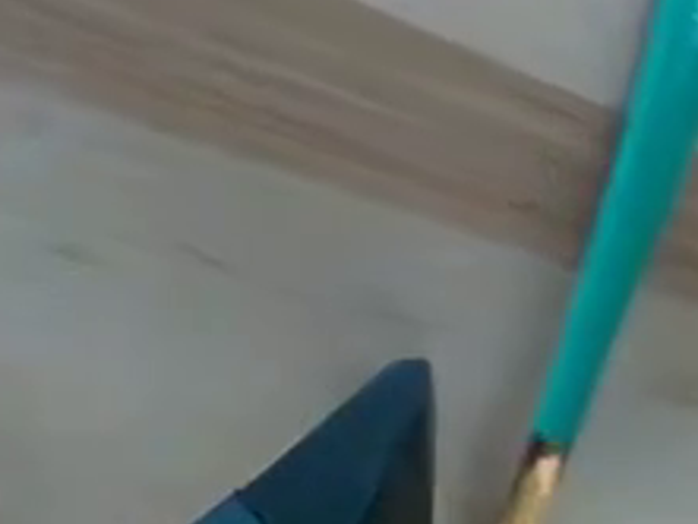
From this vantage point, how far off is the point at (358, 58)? 0.09 m
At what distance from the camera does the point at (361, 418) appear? 0.09 m
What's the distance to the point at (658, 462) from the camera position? 0.11 m
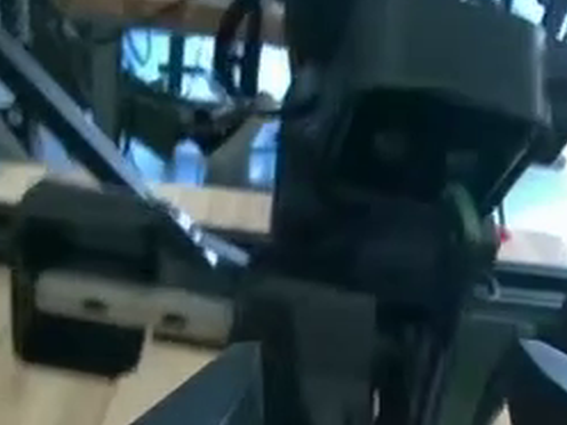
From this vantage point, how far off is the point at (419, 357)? 0.17 m
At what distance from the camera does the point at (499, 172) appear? 0.18 m
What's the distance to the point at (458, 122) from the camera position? 0.17 m
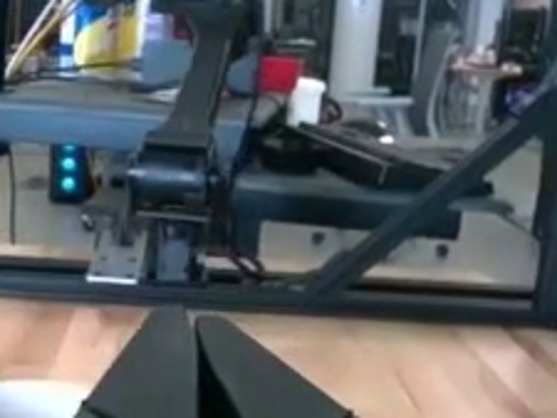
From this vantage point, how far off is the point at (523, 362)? 0.53 m
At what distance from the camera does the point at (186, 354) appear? 0.09 m
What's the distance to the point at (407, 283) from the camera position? 0.64 m
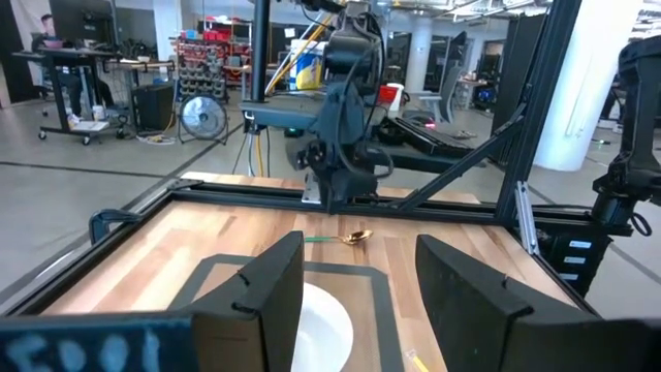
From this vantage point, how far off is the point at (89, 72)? 3.71 m
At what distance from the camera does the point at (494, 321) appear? 0.06 m
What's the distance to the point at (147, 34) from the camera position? 4.43 m
